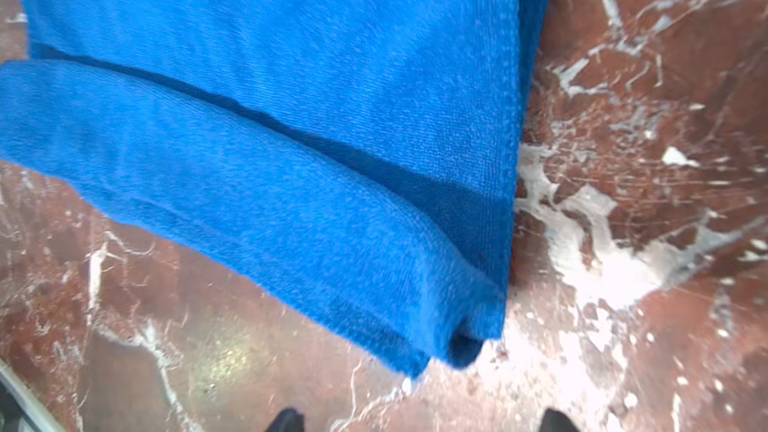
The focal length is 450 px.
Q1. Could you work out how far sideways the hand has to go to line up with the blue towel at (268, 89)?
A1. left 6.1 centimeters

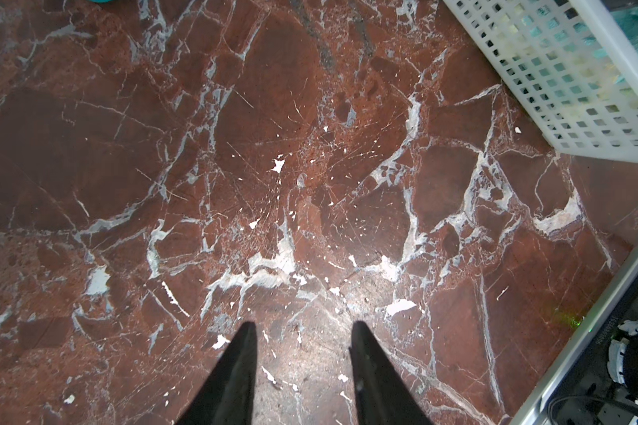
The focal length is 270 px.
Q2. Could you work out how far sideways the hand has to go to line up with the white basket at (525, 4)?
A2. right 16.5 centimeters

